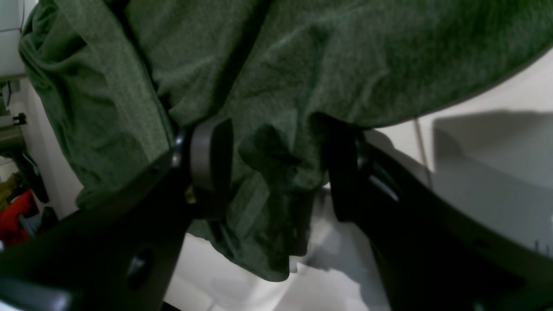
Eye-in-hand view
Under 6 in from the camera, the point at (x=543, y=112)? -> yes
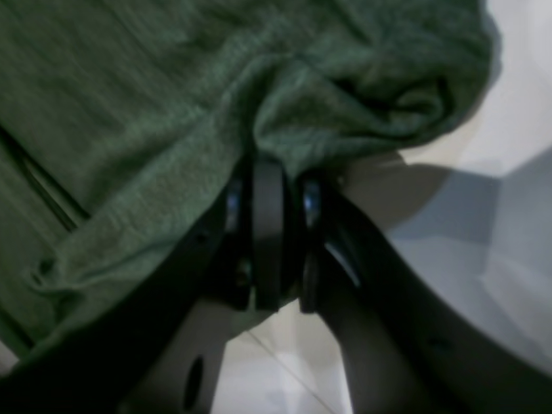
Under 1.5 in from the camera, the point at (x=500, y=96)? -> no
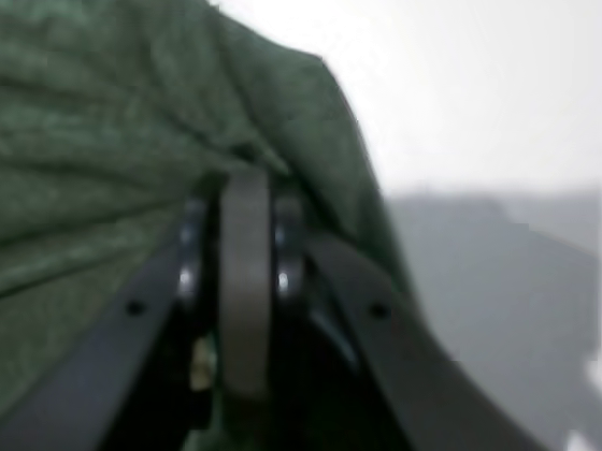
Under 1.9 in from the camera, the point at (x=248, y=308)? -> no
